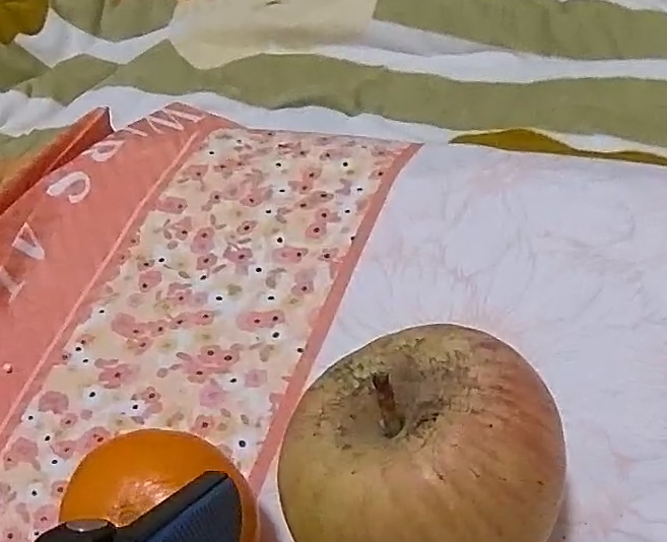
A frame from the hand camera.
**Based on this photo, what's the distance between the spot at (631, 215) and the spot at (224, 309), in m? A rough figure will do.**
approx. 0.16 m

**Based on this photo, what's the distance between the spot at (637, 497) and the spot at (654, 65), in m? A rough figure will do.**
approx. 0.52 m

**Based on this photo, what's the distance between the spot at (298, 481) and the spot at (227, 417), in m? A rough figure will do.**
approx. 0.08 m

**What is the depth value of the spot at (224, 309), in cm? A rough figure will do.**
approx. 29 cm

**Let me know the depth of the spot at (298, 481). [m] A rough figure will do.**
approx. 0.18 m

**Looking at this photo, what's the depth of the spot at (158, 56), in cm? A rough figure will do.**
approx. 83 cm

